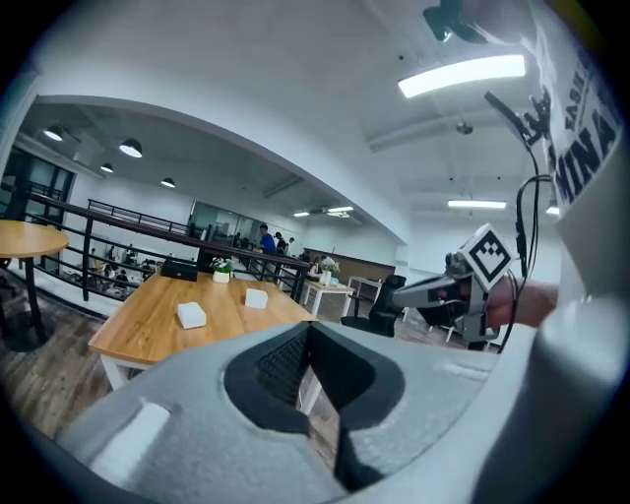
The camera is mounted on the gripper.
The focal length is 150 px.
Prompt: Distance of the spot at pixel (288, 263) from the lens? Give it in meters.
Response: 1.84

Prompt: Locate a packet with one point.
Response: (191, 314)

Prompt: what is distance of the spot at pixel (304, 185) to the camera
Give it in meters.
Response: 4.95

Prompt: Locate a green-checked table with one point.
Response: green-checked table not visible

